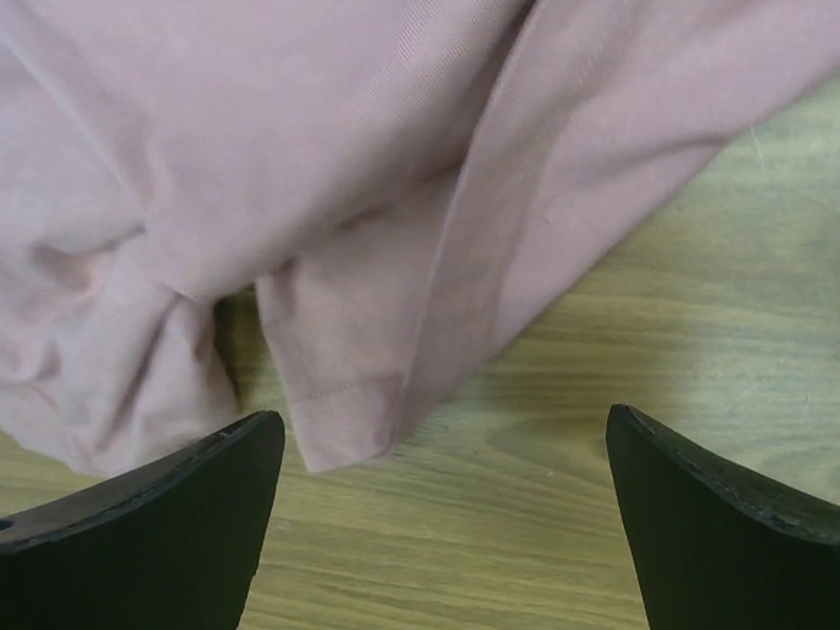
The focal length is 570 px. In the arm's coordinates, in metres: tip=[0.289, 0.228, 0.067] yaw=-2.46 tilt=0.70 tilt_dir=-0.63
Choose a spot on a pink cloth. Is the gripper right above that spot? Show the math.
Pink cloth: pixel (413, 169)
Spot straight below the gripper: (474, 383)
Offset right in the image: about -0.014 m
Offset up in the image: about 0.067 m
Image right, in the arm's axes = (cos(yaw), sin(yaw)) = (cos(-2.46), sin(-2.46)) = (-0.777, -0.630)
Image up, in the arm's axes = (-sin(yaw), cos(yaw)) = (0.630, -0.777)
Move = offset right * image right + offset up * image up = -0.014 * (-0.777, -0.630) + 0.067 * (0.630, -0.777) = (0.053, -0.043) m
Goal = tip + move = (0.289, 0.228) + (0.053, -0.043) = (0.342, 0.185) m
Distance to move = sqrt(0.053^2 + (-0.043)^2) = 0.068 m
Lined up (within 0.02 m)? 0.068 >= 0.02, so no
